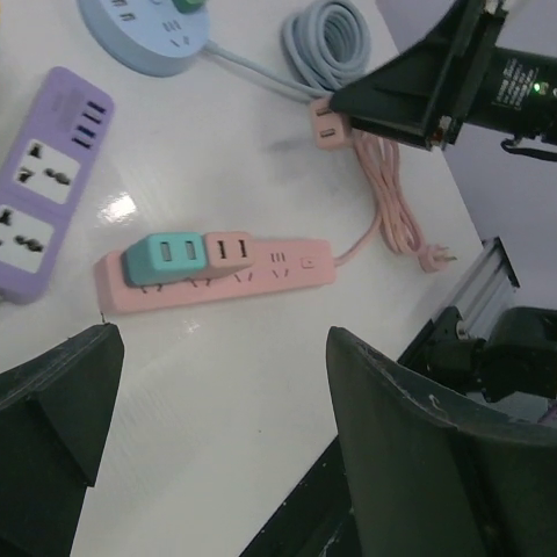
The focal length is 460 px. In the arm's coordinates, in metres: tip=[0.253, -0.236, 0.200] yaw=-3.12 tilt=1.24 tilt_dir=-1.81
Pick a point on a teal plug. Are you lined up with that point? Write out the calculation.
Teal plug: pixel (165, 258)
Where the gripper would land, going straight down: (58, 365)
Error right in the image ~ 0.037 m
Error up in the image ~ 0.063 m
Image right, in the arm's axes = (cos(yaw), sin(yaw)) = (cos(-3.12), sin(-3.12)) = (-1.000, -0.022)
Image up, in the arm's axes = (-sin(yaw), cos(yaw)) = (0.022, -1.000)
Move = error right * image right + error up * image up = 0.037 * (-1.000, -0.022) + 0.063 * (0.022, -1.000) = (-0.036, -0.064) m
New position = tip + move = (0.253, -0.236) + (-0.036, -0.064) = (0.217, -0.300) m
Distance to move = sqrt((-0.036)**2 + (-0.064)**2) = 0.073 m
Lined up (within 0.02 m)? 0.073 >= 0.02, so no
